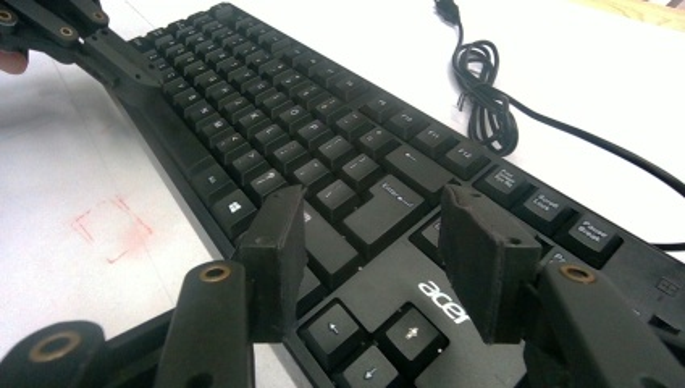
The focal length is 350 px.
What depth would a depth sensor at the camera report for the point at <396, 177> in m? -> Approximately 0.166 m.
What depth would a depth sensor at the camera report for the point at <335, 369> in m? -> Approximately 0.116 m.
What depth would a depth sensor at the camera report for the point at <540, 162> in m? -> Approximately 0.190 m.
What depth would a depth sensor at the camera report for the point at <577, 257> in m? -> Approximately 0.133 m.
What depth would a depth sensor at the camera report for the point at <181, 156> in m? -> Approximately 0.188 m.
